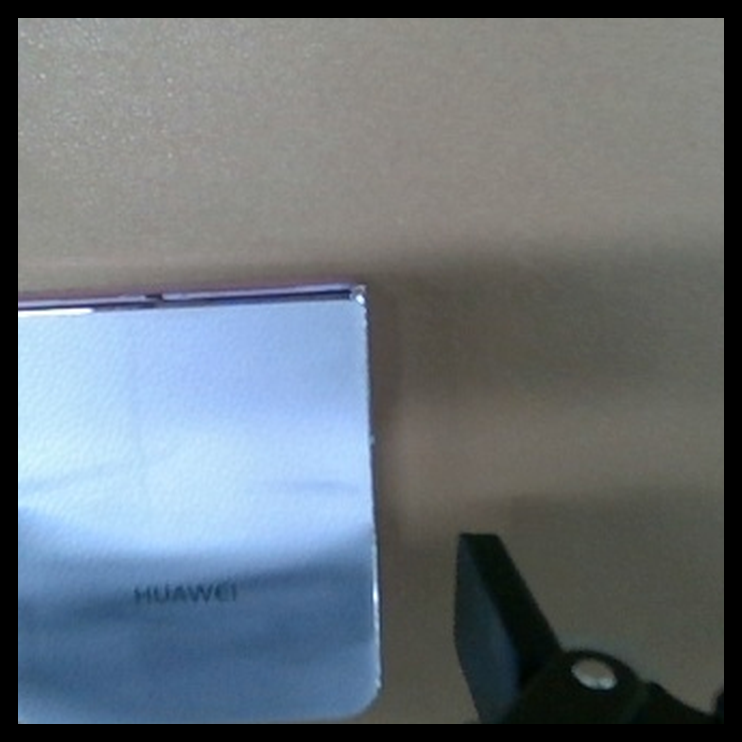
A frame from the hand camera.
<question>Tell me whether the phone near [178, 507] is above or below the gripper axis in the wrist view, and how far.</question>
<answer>Up: 0.011 m</answer>
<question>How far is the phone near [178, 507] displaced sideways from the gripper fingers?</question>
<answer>Left: 0.008 m</answer>
